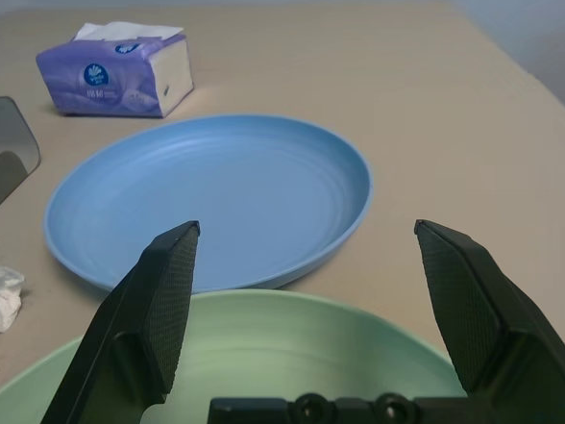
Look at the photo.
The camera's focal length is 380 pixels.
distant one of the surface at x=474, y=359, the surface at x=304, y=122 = the surface at x=304, y=122
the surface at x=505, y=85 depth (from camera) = 42.0 centimeters
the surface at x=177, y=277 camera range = 10.3 centimeters
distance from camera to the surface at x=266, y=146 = 29.6 centimeters
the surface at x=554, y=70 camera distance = 96.9 centimeters
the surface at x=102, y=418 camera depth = 6.9 centimeters
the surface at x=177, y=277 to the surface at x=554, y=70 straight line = 119.0 centimeters
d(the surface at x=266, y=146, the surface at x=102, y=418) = 24.5 centimeters
